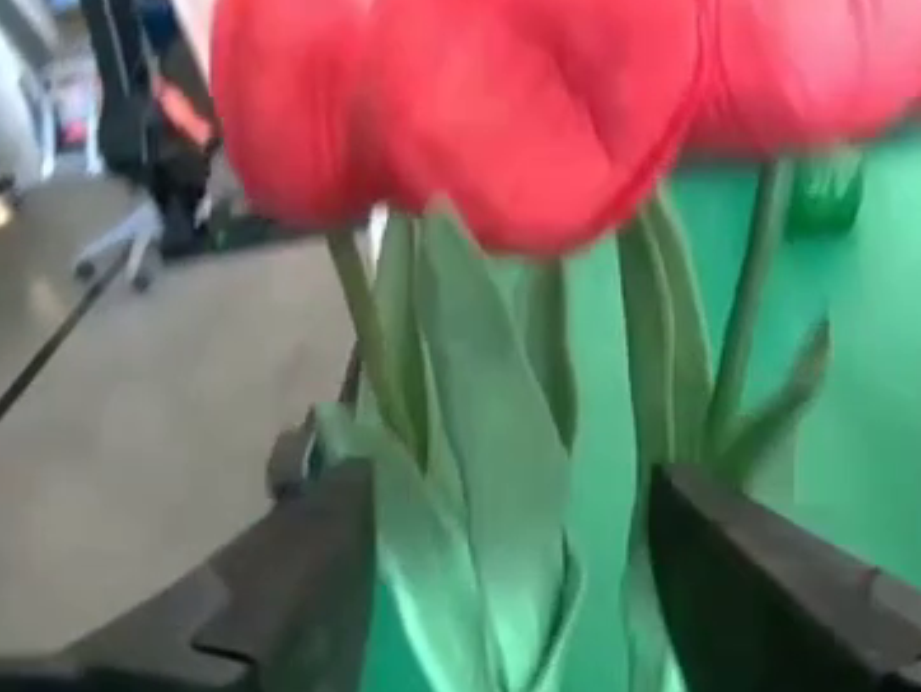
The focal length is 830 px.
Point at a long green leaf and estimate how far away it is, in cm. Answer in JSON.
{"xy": [487, 387], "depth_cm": 11.5}
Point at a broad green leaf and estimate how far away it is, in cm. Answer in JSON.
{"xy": [423, 553], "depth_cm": 12.7}
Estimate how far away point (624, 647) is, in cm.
40.5
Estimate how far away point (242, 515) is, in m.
1.89
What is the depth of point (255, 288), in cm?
293.3
